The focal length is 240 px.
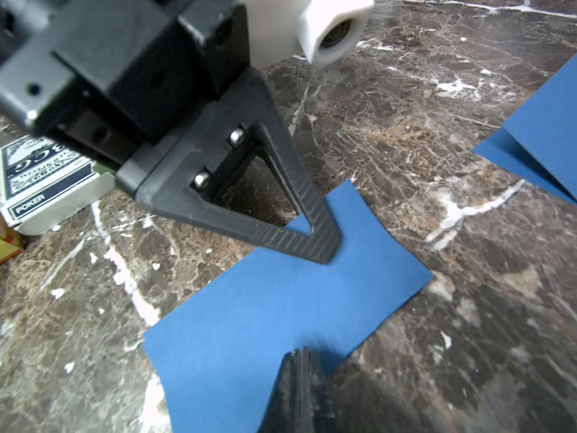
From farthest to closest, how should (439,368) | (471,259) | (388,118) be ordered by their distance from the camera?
(388,118), (471,259), (439,368)

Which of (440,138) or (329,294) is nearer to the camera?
(329,294)

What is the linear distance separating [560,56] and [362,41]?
0.166 m

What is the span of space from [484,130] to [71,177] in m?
0.283

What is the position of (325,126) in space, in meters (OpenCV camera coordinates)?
(0.029, -0.065, 0.189)

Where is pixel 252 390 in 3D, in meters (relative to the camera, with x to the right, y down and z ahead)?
(-0.014, 0.065, 0.096)

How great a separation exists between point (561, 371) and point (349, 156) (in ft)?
0.445

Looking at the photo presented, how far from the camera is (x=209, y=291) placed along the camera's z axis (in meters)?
0.118

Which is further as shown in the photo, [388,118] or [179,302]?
[388,118]

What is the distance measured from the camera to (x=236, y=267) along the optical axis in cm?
12.1

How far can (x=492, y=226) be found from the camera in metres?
0.120

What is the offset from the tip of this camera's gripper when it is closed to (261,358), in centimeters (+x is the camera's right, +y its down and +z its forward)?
(-1.5, 0.3, 0.7)

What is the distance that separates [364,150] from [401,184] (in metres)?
0.037

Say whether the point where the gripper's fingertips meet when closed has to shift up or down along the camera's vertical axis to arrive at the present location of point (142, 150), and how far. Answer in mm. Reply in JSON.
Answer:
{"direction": "up", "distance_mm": 75}

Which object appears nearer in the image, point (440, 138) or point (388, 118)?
point (440, 138)

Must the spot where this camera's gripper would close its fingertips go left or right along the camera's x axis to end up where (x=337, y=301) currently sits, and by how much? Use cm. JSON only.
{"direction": "right", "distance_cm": 1.8}

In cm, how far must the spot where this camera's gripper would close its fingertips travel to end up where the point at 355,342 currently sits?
2.5

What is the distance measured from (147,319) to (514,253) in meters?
0.181

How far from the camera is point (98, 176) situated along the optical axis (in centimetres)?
17.6

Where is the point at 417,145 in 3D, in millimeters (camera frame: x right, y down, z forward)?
(87, -44, 161)

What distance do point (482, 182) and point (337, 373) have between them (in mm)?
127

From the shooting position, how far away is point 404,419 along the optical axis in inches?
3.33

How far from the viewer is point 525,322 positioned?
0.094 meters

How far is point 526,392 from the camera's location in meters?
0.083

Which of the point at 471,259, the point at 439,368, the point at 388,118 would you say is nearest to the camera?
the point at 439,368

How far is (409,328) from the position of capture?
0.101 m

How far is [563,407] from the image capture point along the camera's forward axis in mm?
79
